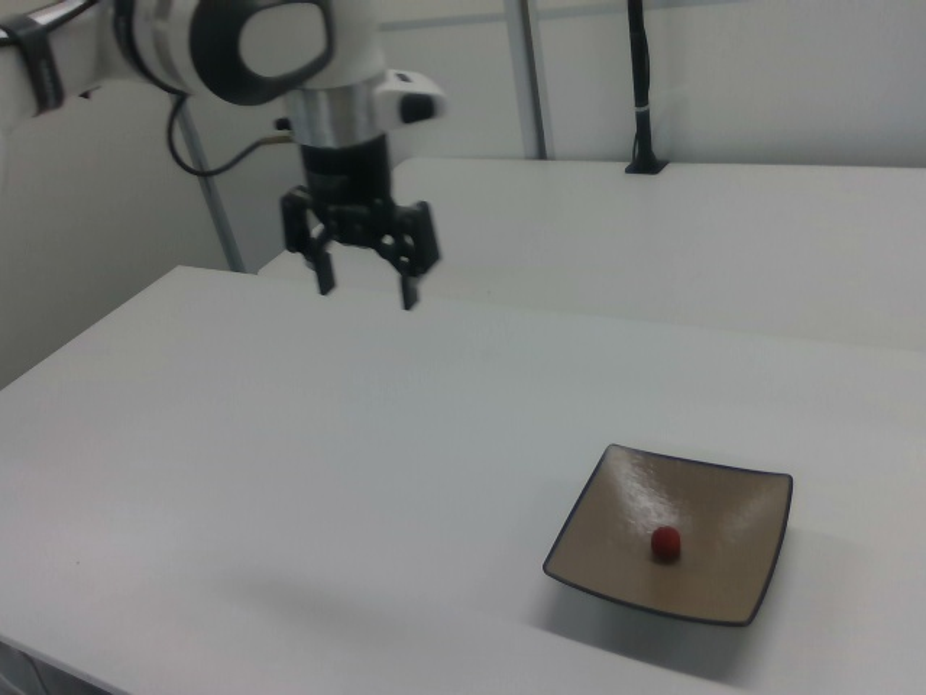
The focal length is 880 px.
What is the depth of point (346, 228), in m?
0.788
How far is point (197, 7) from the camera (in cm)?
58.2
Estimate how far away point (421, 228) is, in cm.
76.4
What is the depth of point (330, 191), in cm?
73.9
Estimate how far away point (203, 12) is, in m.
0.580
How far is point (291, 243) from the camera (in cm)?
82.7
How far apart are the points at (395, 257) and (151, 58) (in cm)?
25.7
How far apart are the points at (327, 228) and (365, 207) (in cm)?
4.4
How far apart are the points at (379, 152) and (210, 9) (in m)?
0.195
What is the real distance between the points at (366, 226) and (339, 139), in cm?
9.1
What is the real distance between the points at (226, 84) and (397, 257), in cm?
22.9
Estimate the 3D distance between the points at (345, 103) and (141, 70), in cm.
15.2
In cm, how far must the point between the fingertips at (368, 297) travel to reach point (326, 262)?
5.2
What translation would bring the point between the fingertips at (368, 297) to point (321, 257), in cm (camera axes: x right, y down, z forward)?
-4.3, -3.8, -0.6
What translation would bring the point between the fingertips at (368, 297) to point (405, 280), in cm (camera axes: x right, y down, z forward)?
3.9, -1.3, -4.4
